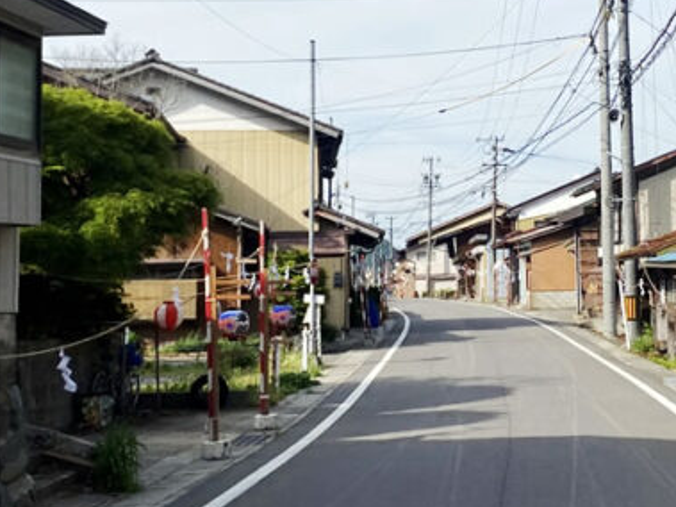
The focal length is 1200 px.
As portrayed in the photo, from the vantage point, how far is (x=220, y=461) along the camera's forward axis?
1570cm

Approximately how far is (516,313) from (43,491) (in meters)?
47.0

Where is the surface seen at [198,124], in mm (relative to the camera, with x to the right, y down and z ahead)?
(-4989, -4780, 44715)

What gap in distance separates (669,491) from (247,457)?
19.5 feet

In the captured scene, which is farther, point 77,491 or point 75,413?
point 75,413

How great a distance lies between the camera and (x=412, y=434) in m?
17.3

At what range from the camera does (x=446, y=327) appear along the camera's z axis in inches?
1836

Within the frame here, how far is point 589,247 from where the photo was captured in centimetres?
5456

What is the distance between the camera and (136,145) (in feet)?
72.3

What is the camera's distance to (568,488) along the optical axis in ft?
40.4

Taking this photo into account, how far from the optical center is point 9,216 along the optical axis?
41.0 feet

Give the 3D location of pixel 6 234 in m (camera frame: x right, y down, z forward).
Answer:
(-3.38, -0.22, 13.02)

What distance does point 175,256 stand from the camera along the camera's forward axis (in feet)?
114

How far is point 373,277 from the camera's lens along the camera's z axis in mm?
74694

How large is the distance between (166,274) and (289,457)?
19.7 m

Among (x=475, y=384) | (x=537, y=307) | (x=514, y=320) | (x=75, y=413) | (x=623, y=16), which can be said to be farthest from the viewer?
(x=537, y=307)

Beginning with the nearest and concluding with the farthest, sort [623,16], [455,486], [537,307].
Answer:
[455,486], [623,16], [537,307]

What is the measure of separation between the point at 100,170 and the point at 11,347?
8723 mm

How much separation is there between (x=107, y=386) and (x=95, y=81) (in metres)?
17.6

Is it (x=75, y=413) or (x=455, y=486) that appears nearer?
(x=455, y=486)

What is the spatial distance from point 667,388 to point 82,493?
13392mm

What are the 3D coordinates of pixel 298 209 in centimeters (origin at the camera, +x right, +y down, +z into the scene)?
(-134, -163, 4415)

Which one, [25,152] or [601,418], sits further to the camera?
[601,418]
